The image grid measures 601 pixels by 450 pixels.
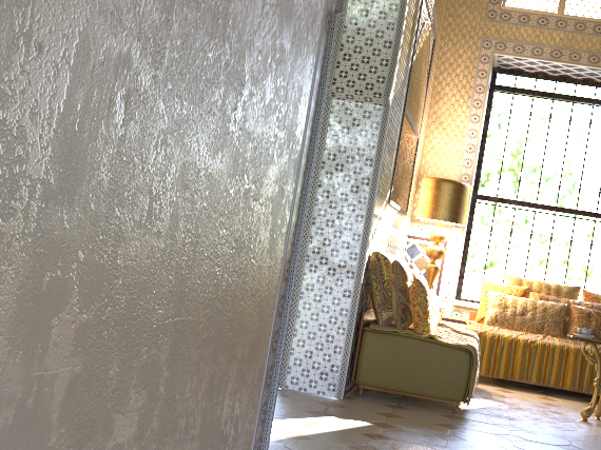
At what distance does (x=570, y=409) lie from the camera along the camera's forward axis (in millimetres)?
11616

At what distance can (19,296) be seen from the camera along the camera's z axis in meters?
2.74

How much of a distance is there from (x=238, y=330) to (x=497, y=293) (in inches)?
357

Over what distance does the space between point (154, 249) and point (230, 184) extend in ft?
3.12

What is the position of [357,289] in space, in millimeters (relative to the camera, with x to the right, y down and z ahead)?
(598, 668, 9670)

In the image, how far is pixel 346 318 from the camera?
9705mm

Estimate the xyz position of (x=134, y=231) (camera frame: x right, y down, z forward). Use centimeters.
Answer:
(-60, 2, 350)

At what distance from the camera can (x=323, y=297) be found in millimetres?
9764

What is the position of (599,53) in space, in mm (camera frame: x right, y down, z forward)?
(4624, -2668, 14169)

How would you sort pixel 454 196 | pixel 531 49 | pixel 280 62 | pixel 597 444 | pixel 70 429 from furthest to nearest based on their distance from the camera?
pixel 531 49 > pixel 454 196 > pixel 597 444 > pixel 280 62 > pixel 70 429

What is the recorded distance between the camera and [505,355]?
12.9m

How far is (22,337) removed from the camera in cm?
279

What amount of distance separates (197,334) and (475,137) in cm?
1068

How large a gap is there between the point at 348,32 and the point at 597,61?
598cm

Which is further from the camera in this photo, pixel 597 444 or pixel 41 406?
pixel 597 444

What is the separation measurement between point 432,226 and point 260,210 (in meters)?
9.56

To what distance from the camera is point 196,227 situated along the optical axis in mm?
4198

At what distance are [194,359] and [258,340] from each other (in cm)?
126

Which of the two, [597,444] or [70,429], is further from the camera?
[597,444]

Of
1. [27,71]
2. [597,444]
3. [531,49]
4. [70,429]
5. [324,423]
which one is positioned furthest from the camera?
[531,49]

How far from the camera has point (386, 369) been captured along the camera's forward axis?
996cm

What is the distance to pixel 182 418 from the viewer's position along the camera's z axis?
445cm

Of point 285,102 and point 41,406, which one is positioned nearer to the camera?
point 41,406
